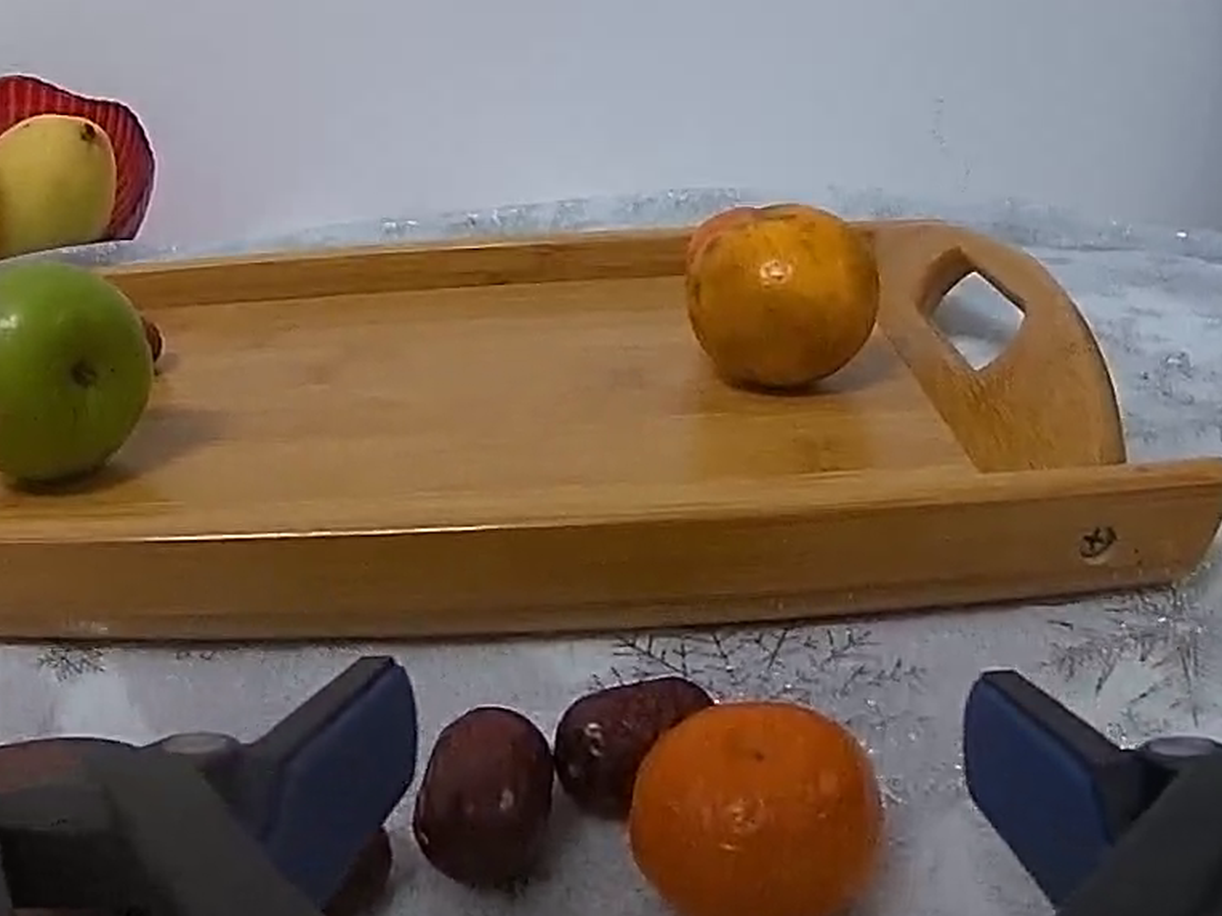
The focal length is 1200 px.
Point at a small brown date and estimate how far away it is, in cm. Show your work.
Pixel: (607, 734)
Endpoints: (572, 796), (660, 678)
Span in the image = √((660 - 572)² + (796 - 678)²) = 147 px
Real span ≈ 2.4 cm
Depth = focal length · real span / span in the image = 1200 · 2.4 / 147 = 19.6 cm
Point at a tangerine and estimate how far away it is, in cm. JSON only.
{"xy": [758, 799], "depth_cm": 15.5}
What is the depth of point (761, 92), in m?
0.743
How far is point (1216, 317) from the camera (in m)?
0.432
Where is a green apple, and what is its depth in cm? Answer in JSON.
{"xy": [37, 351], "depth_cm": 26.0}
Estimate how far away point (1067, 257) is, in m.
0.555
